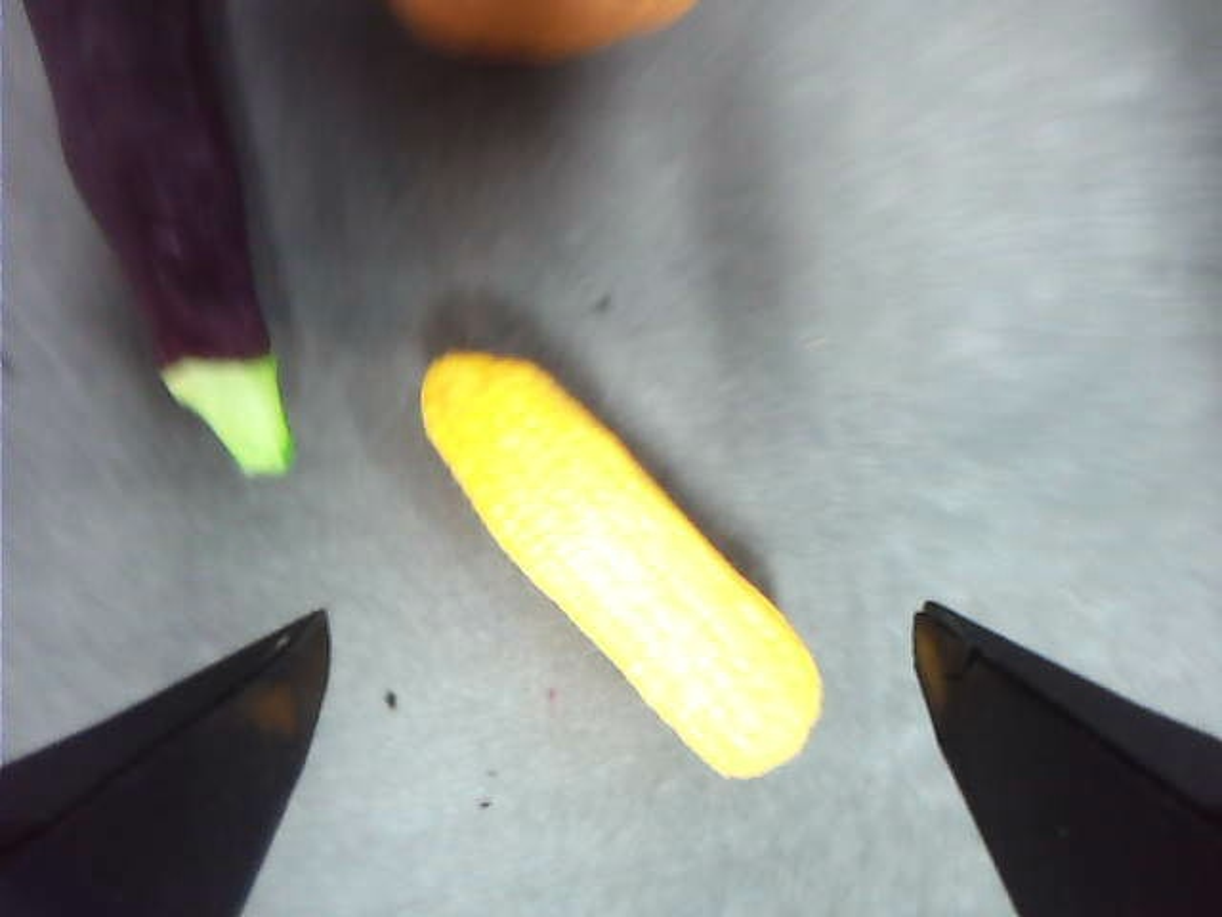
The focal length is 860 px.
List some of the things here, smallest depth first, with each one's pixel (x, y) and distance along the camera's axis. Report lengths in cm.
purple eggplant: [146, 144], 19.0 cm
yellow corn cob: [558, 493], 20.6 cm

